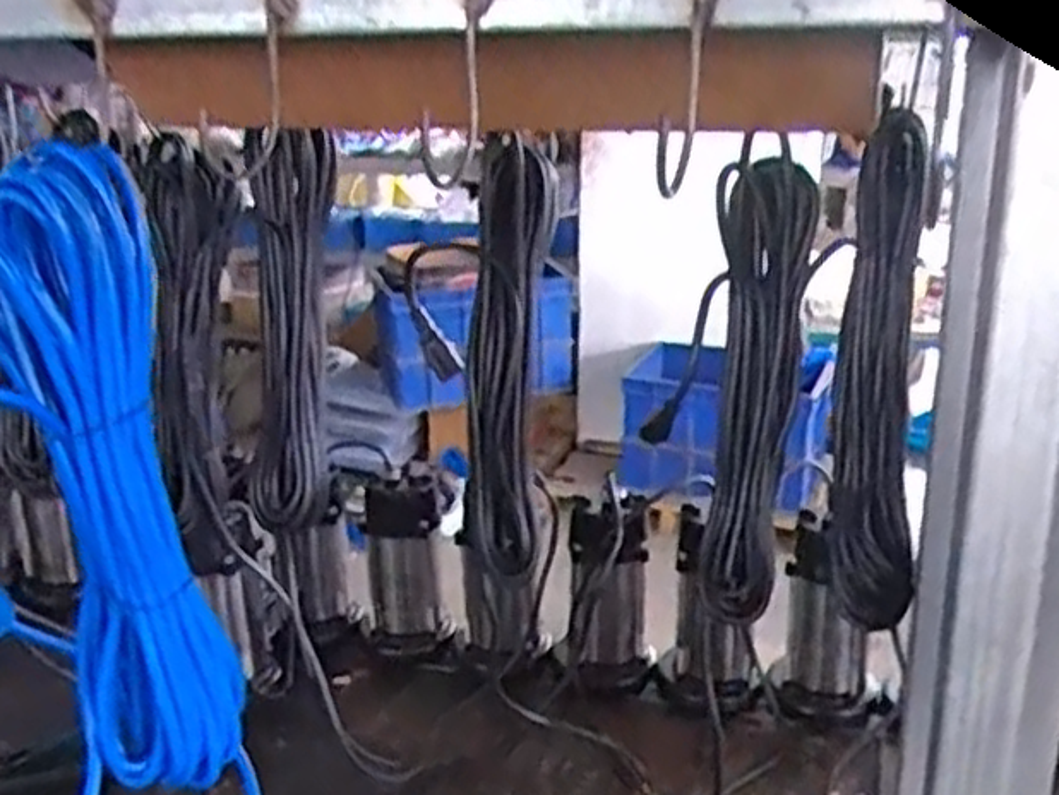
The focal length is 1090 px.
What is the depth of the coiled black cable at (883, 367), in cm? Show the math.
Opposite edges: (887, 110), (870, 629)
Real span ~ 36.5 cm
Apparent span = sqrt((887 - 870)**2 + (629 - 110)**2) = 519 px
Depth = focal length * real span / apparent span = 1090 * 36.5 / 519 = 76.7 cm
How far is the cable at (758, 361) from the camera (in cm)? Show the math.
Opposite edges: (770, 157), (749, 622)
Real span ~ 34.6 cm
Apparent span = sqrt((770 - 749)**2 + (622 - 157)**2) = 465 px
Depth = focal length * real span / apparent span = 1090 * 34.6 / 465 = 81.1 cm
